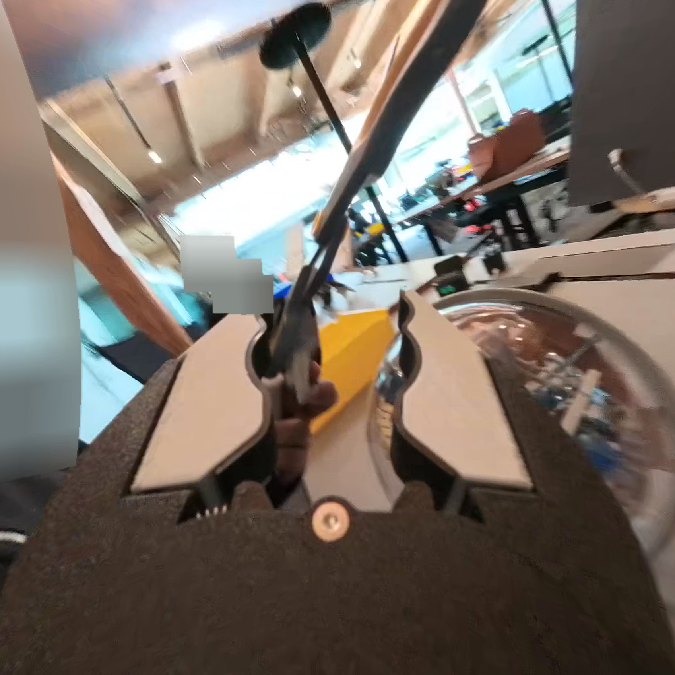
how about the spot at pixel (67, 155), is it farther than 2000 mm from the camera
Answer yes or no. yes
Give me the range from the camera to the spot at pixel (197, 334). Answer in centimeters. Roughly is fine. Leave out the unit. 231
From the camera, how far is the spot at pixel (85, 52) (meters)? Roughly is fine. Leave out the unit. 1.72
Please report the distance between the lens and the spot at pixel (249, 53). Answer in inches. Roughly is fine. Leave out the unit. 154
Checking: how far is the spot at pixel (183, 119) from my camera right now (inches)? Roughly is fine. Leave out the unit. 164
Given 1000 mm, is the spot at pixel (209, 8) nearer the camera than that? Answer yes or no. no
